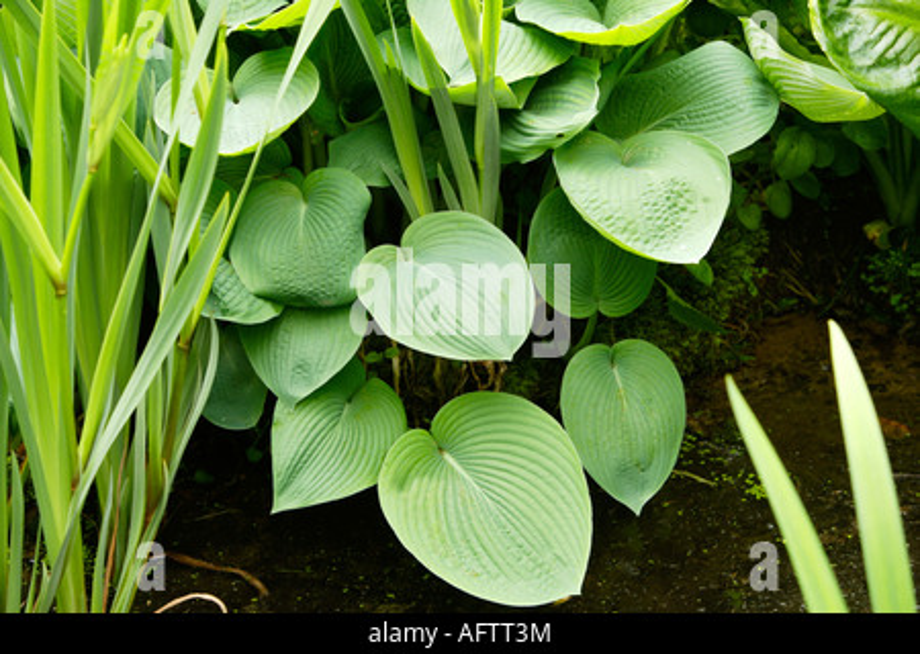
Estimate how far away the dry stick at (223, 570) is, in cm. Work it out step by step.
Edge pixels: (166, 552), (269, 593)
True size: about 13.2 cm
Size in pixels = sqrt((269 - 166)^2 + (593 - 552)^2) = 111 px
Focal length: about 930 px
Depth = focal length * true size / size in pixels = 930 * 13.2 / 111 = 110.6 cm
